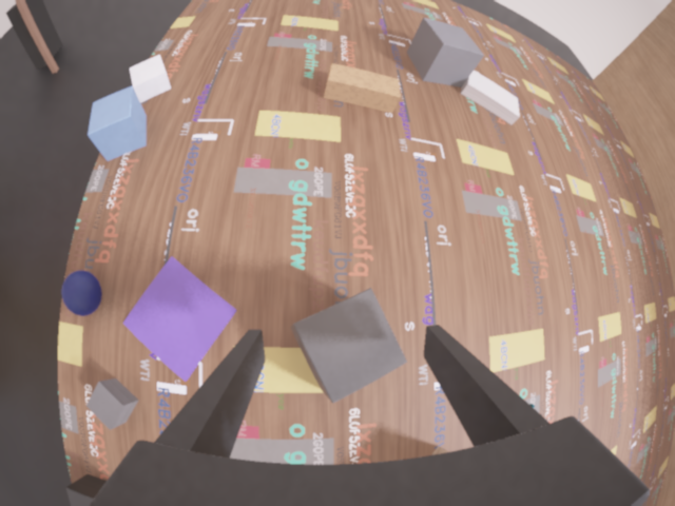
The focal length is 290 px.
Need to know the nearer one: the tile located at (178, 318) or the block located at (149, 78). Closer: the tile
Tell me the distance from the viewpoint to the box located at (362, 88). In inches, please. The depth is 9.6 inches.
Tell me how far into the scene the ball located at (81, 293) sits, measured from the camera. In inches, please. About 5.6 inches from the camera.
3 inches — is the cube located at (348, 345) closer than that to the camera? No
Which one is closer up, point (542, 113) or point (526, 232)? It's point (526, 232).
